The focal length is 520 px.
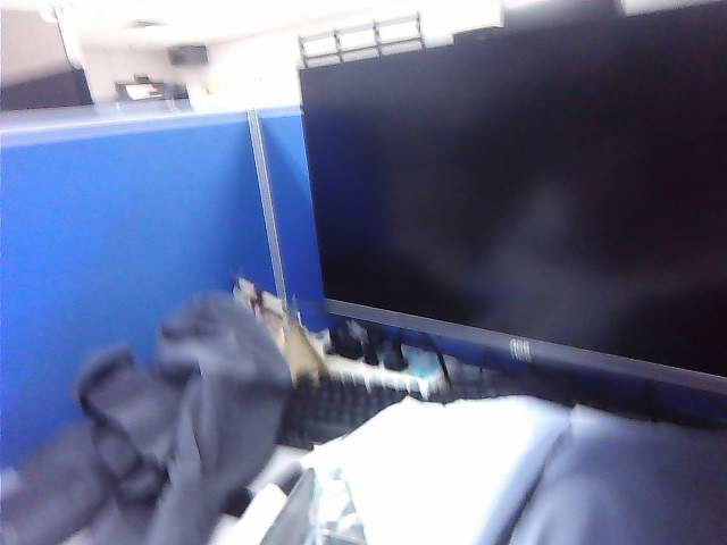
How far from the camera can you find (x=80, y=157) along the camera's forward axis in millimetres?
660

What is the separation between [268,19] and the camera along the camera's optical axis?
4.152 m

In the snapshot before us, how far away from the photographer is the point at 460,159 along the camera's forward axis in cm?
57.6

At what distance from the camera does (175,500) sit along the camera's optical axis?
518mm

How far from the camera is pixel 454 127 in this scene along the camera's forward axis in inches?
22.31

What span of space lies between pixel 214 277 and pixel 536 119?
58.8 centimetres

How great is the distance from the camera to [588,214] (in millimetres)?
517

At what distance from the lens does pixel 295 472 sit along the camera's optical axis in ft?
1.811

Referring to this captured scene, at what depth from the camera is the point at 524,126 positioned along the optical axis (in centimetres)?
52.3

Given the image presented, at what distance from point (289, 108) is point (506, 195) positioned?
18.91 inches

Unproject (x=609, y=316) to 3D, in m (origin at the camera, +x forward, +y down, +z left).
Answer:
(0.542, 0.047, -0.250)

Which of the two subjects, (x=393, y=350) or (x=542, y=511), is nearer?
(x=542, y=511)

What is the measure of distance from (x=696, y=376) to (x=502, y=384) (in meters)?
0.264

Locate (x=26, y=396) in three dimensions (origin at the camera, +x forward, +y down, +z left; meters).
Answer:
(0.642, 0.156, 0.426)

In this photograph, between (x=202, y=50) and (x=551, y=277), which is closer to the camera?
(x=551, y=277)

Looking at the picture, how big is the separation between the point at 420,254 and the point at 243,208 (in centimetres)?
39.4
